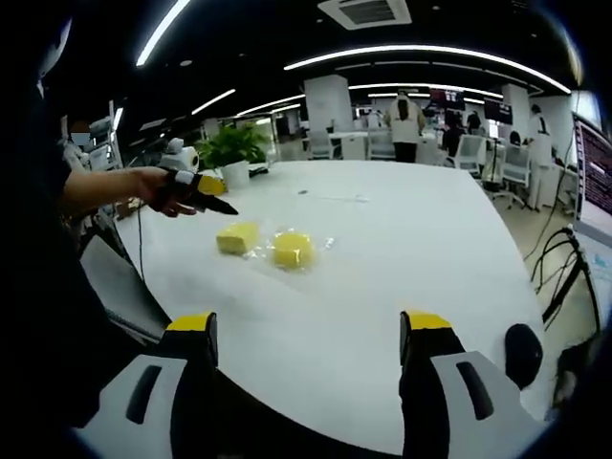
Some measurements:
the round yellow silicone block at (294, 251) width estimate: 7.6 centimeters
